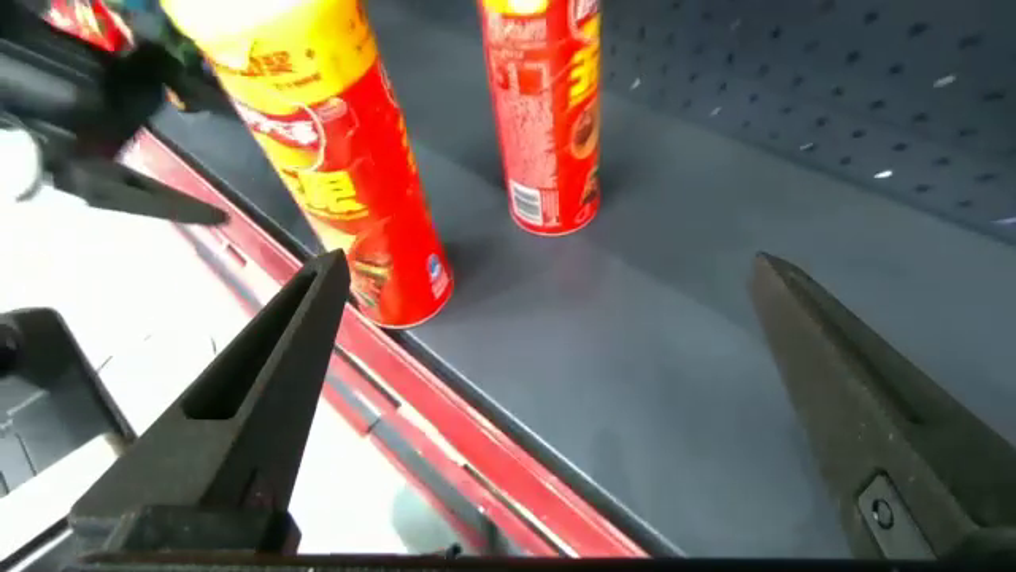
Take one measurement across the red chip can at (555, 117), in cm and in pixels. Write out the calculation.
Actual size ≈ 6.1 cm
Endpoints: (496, 117), (599, 117)
Apparent size = 599 - 496 = 103 px
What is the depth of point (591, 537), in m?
0.27
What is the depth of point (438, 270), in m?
0.32
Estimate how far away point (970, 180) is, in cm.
32.4
